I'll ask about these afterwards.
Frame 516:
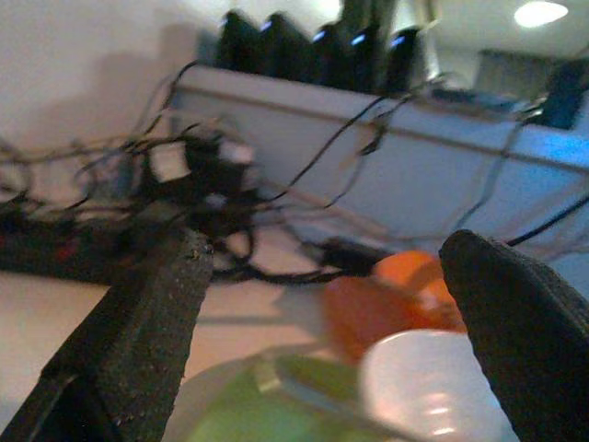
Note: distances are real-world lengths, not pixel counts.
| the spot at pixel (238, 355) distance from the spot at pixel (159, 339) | 24.2 cm |
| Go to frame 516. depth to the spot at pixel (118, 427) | 6.0 cm |
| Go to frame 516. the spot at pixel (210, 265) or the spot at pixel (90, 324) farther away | the spot at pixel (210, 265) |
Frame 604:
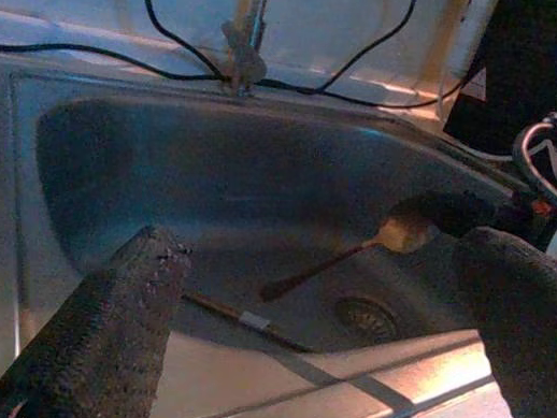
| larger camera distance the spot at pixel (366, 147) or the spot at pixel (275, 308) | the spot at pixel (366, 147) |
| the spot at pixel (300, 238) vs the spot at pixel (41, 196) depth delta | 34.2 cm |
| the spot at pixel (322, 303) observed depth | 51.2 cm |
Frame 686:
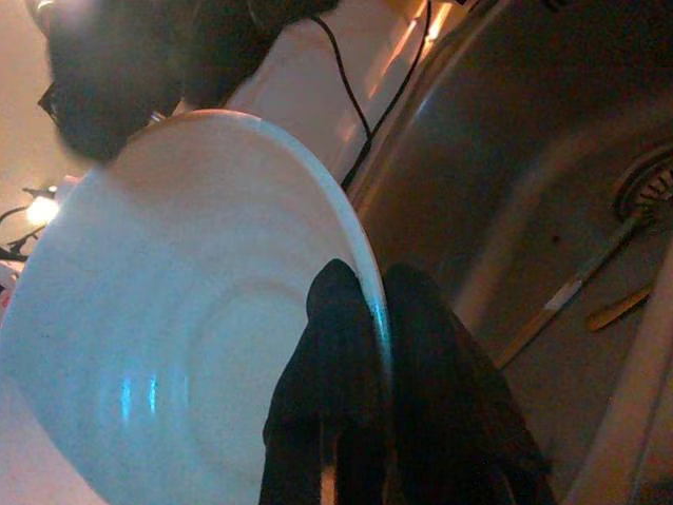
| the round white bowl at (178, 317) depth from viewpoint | 17.3 cm |
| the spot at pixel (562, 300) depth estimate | 37.8 cm |
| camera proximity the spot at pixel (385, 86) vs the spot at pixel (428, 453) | the spot at pixel (428, 453) |
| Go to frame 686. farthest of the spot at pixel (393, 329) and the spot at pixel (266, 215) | the spot at pixel (266, 215) |
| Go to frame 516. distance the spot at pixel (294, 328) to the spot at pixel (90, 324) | 30.2 cm |
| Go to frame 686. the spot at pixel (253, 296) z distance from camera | 15.4 cm |
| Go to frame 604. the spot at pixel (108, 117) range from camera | 40.0 cm |
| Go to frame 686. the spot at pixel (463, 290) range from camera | 46.4 cm |
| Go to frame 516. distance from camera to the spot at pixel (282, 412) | 23.3 cm |
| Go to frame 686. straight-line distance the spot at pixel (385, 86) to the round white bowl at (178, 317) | 50.0 cm |
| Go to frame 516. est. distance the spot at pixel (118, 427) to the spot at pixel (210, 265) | 4.4 cm |
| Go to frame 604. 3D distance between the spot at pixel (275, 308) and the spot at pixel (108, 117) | 25.5 cm |
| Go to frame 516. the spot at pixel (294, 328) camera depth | 35.3 cm |
